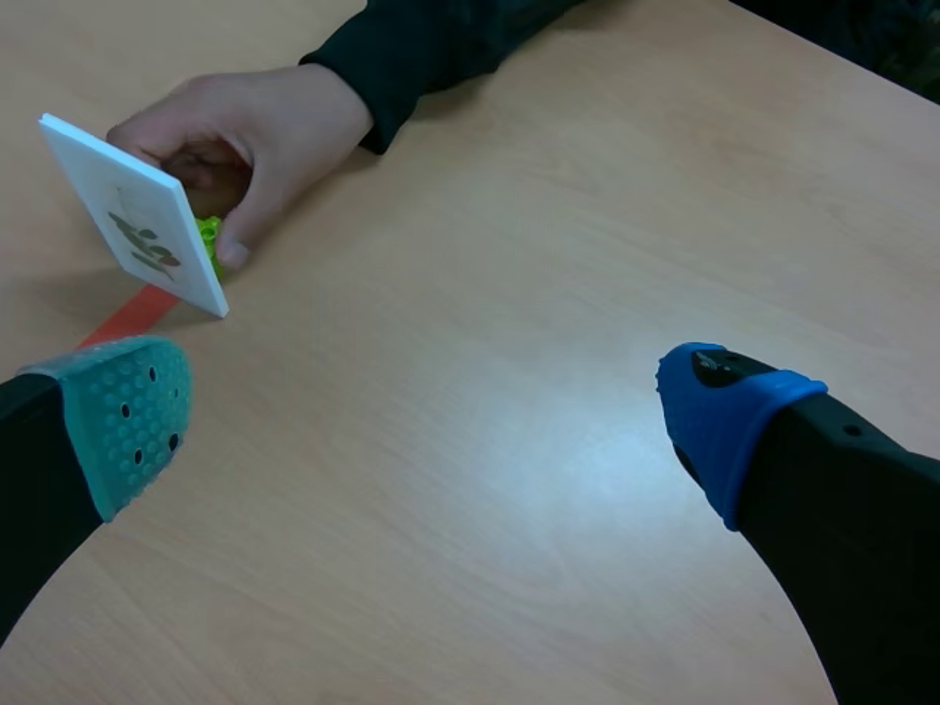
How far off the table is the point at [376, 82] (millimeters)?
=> 48
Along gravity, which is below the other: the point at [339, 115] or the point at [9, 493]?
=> point at [339, 115]
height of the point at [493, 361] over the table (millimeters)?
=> 0
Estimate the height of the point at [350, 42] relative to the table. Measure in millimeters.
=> 58
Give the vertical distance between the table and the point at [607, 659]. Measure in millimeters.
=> 0
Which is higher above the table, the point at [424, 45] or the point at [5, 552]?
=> point at [5, 552]
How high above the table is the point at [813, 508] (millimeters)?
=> 218
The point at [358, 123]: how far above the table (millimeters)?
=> 41
